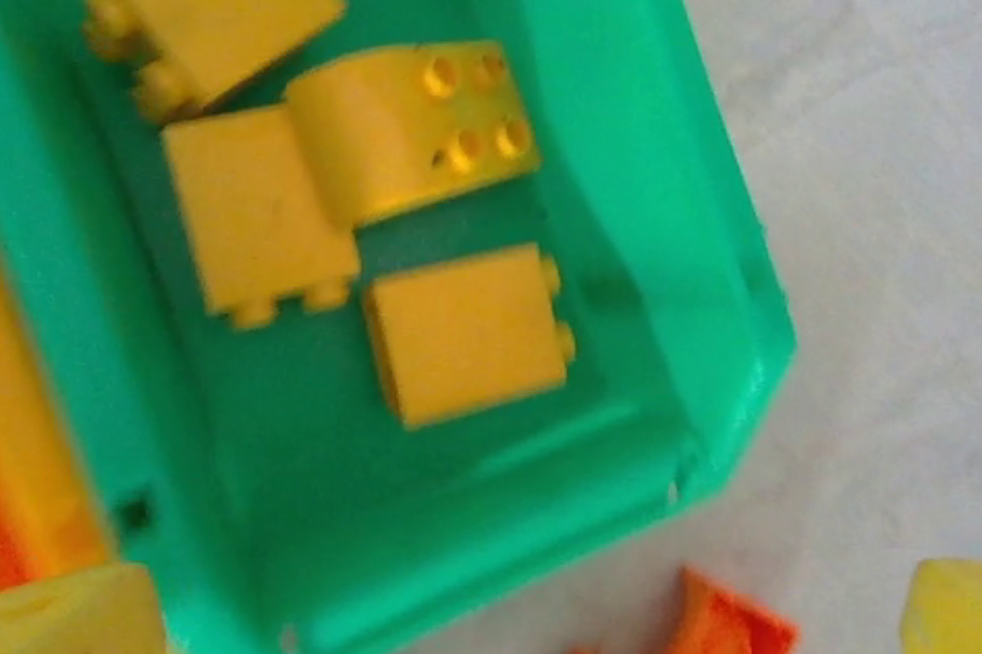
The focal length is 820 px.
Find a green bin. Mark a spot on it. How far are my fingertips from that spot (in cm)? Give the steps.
Where the fingertips would meet: pixel (530, 605), depth ≈ 9.3 cm
Green bin: pixel (713, 192), depth ≈ 15.0 cm
Forward = object depth - fingertip depth = 15.0 - 9.3 = 5.7 cm
Right of the fingertips ≈ 3.4 cm
Down from the fingertips ≈ -5.5 cm
Total distance = √(forward² + right² + down²) = √(5.7² + 3.4² + (-5.5)²) = 8.6 cm
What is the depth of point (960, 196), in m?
0.261
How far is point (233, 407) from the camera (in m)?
0.194
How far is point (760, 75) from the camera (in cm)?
24.1
